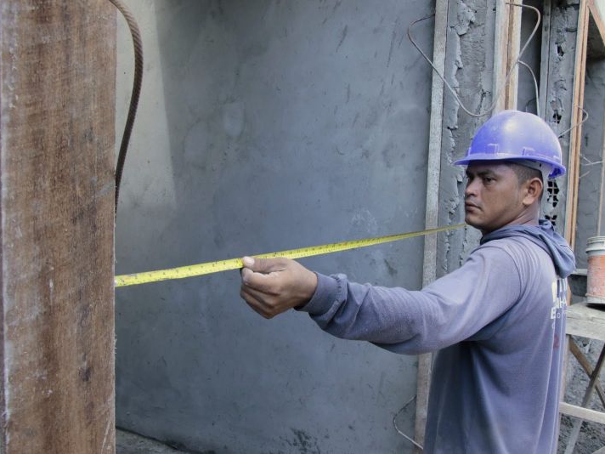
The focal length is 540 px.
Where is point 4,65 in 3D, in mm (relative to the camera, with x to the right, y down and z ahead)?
(-546, -297, 1005)

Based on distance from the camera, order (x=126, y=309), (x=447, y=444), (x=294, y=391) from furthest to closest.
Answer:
(x=126, y=309), (x=294, y=391), (x=447, y=444)

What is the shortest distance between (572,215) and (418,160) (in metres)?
2.60

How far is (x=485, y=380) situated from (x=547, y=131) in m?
0.95

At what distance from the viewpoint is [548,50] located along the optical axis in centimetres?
491

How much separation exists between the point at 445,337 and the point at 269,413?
275 cm

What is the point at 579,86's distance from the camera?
4.87 metres

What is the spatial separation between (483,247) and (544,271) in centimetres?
21

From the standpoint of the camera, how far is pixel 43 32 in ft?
3.46

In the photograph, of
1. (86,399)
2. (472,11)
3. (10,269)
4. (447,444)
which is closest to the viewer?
(10,269)

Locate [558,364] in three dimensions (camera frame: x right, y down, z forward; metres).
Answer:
(0.92, 0.49, 1.92)

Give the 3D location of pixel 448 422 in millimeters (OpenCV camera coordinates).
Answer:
(505, 676, 1864)

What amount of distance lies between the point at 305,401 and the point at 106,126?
292cm

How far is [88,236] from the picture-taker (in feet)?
3.90

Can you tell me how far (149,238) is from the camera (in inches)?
177

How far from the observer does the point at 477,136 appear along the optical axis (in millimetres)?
2029

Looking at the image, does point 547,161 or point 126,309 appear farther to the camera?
point 126,309

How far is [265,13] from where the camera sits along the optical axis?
3778 millimetres

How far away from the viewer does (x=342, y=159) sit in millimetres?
3505

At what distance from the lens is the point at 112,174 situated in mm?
1259

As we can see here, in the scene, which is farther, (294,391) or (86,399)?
(294,391)

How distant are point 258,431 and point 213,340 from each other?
749 millimetres

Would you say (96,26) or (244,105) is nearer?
(96,26)
